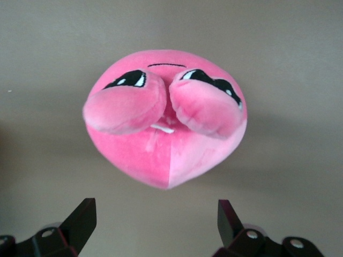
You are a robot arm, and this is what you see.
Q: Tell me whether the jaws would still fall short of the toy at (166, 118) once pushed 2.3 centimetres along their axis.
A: No
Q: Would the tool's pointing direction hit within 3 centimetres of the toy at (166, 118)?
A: No
